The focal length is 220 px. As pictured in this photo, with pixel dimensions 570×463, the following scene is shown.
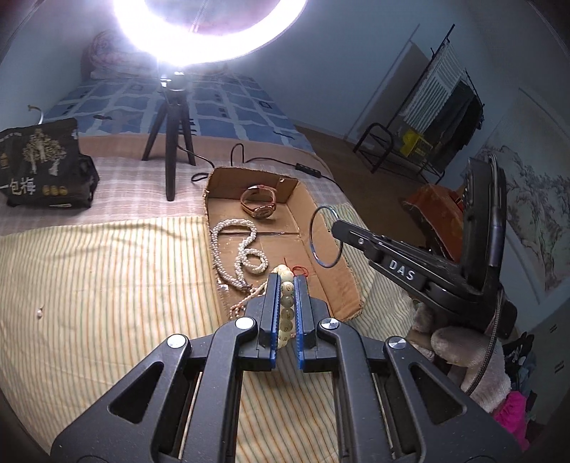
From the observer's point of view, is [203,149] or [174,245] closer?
[174,245]

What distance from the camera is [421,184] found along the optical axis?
2400 millimetres

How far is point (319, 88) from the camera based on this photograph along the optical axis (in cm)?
158.5

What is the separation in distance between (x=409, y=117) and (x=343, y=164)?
0.809m

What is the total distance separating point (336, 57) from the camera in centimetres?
136.0

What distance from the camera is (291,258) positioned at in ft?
1.125

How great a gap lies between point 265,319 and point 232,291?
19.4 centimetres

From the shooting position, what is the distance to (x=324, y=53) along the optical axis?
131.7cm

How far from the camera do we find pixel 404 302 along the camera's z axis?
38.3 centimetres

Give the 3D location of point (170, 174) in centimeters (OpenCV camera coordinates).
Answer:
(-18.7, -8.3, 31.8)

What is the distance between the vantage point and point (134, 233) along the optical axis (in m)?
0.254

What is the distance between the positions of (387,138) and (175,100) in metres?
2.232

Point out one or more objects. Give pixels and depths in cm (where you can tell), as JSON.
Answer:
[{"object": "black snack bag", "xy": [39, 167]}, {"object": "tripod", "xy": [171, 150], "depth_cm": 29.9}, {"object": "pearl necklace", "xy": [235, 249]}, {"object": "rose-gold watch", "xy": [259, 203]}, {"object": "striped cloth", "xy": [107, 285], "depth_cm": 19.5}, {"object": "small bead", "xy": [39, 312]}]

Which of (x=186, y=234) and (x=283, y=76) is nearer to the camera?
(x=186, y=234)

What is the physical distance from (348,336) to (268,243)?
0.276 metres

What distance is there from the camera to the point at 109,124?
0.386m

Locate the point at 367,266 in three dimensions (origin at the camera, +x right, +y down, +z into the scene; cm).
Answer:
(16.1, 8.1, 40.5)
